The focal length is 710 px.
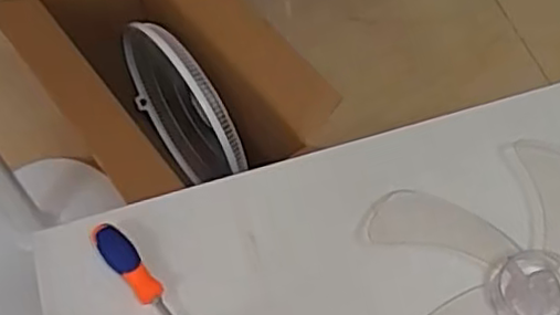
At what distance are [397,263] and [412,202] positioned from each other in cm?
8.3

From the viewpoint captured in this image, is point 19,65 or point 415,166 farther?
point 19,65

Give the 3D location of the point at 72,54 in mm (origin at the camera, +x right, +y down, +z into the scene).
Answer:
(-409, -204, 1472)

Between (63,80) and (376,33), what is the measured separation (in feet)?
2.947

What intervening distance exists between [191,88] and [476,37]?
3.037ft

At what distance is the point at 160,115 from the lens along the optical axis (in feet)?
5.551

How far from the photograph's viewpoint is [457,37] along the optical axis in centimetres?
200.6

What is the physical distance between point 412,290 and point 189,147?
1037 mm

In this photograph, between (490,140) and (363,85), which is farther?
(363,85)

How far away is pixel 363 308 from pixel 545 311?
0.192 m

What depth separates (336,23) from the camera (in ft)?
6.652

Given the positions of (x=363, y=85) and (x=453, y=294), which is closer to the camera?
(x=453, y=294)

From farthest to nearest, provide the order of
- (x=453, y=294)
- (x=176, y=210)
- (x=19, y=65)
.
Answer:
(x=19, y=65)
(x=176, y=210)
(x=453, y=294)

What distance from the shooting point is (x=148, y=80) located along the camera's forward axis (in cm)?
161.3

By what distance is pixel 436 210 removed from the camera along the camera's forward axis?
2.645ft

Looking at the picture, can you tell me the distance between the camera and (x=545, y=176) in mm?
827

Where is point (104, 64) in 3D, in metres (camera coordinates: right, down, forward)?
(-0.389, -0.207, 1.650)

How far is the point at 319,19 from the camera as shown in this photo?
202.5 cm

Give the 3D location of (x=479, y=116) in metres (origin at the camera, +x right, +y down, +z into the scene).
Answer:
(0.251, -0.051, 0.869)

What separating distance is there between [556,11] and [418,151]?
141.3 centimetres

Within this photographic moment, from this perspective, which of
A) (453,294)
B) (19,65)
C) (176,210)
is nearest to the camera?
(453,294)

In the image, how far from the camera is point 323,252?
78.1cm

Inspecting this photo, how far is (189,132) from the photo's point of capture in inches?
65.67
